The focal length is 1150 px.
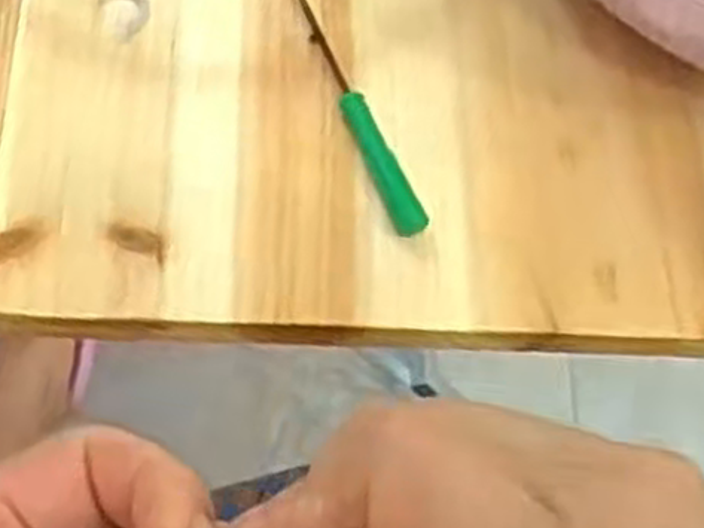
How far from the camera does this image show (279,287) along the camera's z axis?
0.329 metres

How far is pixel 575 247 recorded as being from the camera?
1.119 feet

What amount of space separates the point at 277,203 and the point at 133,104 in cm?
5.6

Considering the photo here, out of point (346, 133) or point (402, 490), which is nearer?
point (402, 490)

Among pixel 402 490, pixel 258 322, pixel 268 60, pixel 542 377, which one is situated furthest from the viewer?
pixel 542 377

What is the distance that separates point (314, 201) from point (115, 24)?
9.0 cm

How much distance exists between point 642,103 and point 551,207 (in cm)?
4.9

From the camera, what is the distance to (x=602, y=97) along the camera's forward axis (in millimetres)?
361

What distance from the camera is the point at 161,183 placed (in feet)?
1.114

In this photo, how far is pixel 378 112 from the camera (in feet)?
1.162

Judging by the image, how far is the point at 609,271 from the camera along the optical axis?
0.339 meters

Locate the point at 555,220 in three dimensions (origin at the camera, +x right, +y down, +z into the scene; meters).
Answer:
(0.060, -0.013, 0.344)

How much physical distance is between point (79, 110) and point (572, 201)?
0.152 m

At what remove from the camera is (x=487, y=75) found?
0.362 metres

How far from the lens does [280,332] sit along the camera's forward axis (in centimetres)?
33.0

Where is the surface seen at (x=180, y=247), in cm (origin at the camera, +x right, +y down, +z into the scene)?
(-5.0, -0.5, 33.1)

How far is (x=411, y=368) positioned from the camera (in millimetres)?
974

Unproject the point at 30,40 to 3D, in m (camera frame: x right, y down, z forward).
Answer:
(-0.102, -0.071, 0.358)

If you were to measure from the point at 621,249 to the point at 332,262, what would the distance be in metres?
0.085

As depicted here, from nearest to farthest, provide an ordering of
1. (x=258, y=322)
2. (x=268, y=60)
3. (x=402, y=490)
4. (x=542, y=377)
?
(x=402, y=490) < (x=258, y=322) < (x=268, y=60) < (x=542, y=377)

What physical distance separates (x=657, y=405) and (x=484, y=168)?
2.947ft

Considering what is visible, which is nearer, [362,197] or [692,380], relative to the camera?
[362,197]

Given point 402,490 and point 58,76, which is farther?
point 58,76
